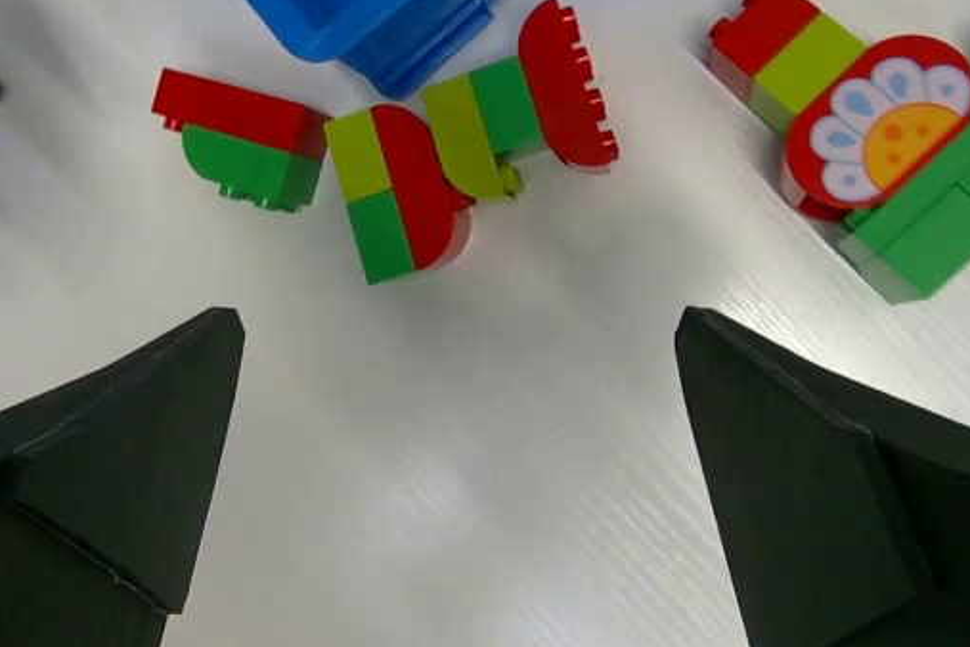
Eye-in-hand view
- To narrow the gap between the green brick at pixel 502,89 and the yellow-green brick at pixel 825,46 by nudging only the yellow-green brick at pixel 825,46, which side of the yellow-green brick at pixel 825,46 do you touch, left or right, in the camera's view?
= right
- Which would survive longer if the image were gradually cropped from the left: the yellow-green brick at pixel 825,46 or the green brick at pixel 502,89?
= the yellow-green brick
